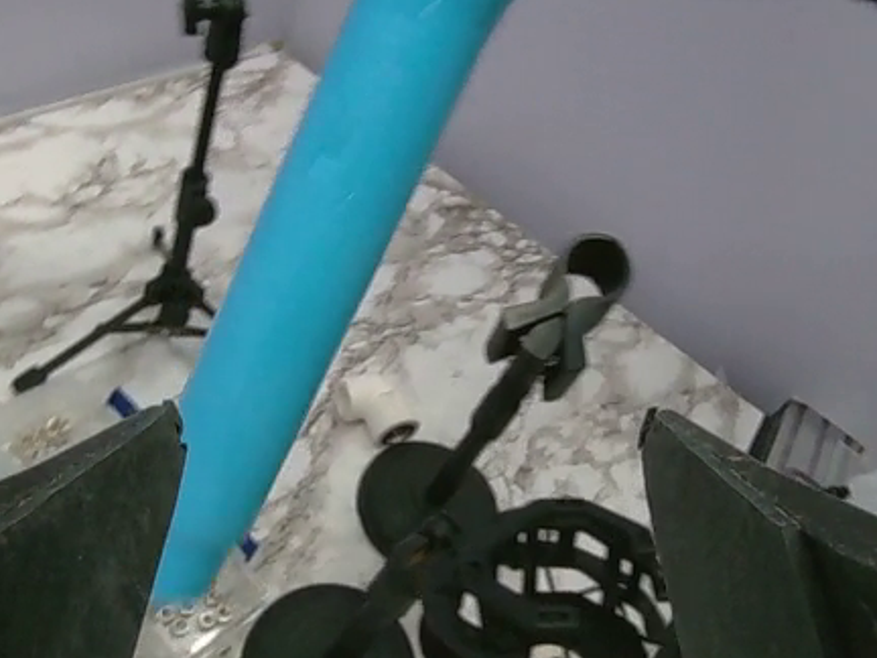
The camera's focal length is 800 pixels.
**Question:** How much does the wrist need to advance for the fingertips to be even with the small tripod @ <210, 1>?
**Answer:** 32.4cm.

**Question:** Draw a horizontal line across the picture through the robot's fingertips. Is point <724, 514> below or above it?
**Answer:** Below.

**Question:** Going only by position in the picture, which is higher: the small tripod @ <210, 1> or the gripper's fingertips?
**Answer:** The small tripod @ <210, 1>.

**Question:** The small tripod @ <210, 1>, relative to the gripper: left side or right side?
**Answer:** Left.

